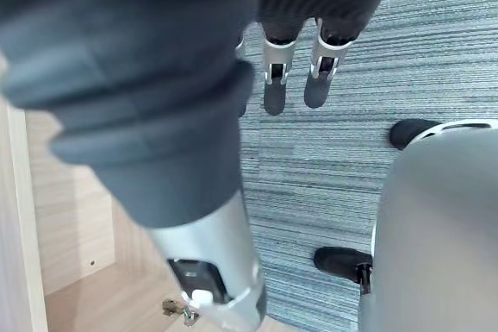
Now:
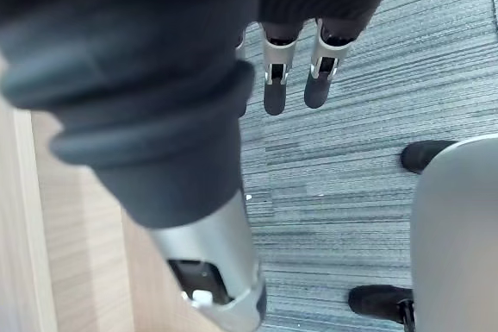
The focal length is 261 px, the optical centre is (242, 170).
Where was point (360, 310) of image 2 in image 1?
[323, 267]
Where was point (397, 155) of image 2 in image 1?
[386, 130]
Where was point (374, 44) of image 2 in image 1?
[389, 8]
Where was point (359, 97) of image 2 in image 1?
[363, 65]
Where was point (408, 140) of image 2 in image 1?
[400, 117]
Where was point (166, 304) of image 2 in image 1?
[146, 241]
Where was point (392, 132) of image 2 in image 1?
[387, 106]
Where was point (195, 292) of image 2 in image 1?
on the gripper
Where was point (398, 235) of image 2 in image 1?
[371, 206]
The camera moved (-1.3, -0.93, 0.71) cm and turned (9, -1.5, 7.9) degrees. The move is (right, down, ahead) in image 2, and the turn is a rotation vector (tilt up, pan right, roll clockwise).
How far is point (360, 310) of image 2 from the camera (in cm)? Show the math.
Same point in image 1: (323, 267)
Lens distortion: small
With the camera's turn undone = (323, 267) rotated by (-9, 1.5, -7.9) degrees = (353, 304)
Parallax in x = 353 - 360 = -7 px, too small to triangulate
Depth by eye ≈ 55.8 cm
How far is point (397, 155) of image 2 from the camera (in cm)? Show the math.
Same point in image 1: (386, 130)
Lens distortion: small
With the camera's turn undone = (386, 130) rotated by (-9, 1.5, -7.9) degrees = (388, 151)
Parallax in x = 388 - 397 = -9 px, too small to triangulate
Depth by eye ≈ 52.5 cm
